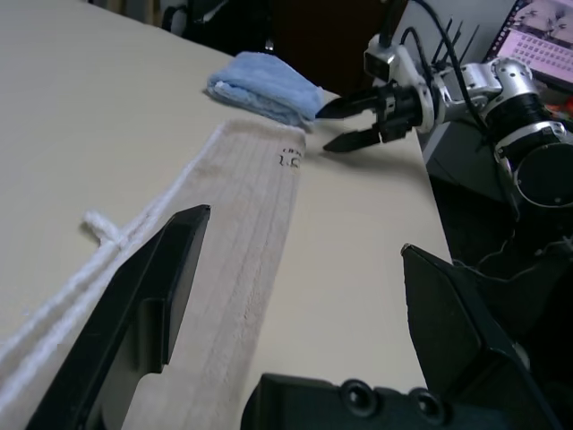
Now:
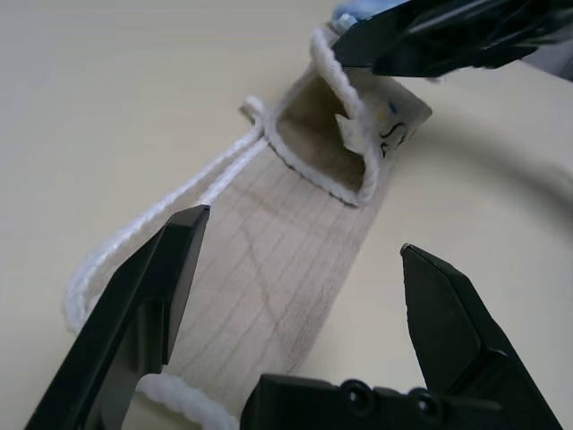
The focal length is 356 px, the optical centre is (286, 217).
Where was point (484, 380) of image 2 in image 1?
on the gripper
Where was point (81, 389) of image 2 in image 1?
on the gripper
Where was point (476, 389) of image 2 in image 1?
on the gripper
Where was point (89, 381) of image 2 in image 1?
on the gripper
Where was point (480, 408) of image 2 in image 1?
on the gripper
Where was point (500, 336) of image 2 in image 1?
on the gripper
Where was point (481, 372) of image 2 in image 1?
on the gripper
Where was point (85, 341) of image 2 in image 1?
on the gripper
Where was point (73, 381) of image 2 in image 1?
on the gripper
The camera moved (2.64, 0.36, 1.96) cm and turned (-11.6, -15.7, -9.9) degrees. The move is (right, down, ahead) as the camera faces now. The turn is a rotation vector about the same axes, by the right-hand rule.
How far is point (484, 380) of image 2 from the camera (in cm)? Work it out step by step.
Match in image 1: it moves with the camera, so can't triangulate
Estimated depth: about 8.1 cm
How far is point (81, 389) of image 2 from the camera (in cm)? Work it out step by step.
Match in image 1: it moves with the camera, so can't triangulate
Estimated depth: about 5.7 cm
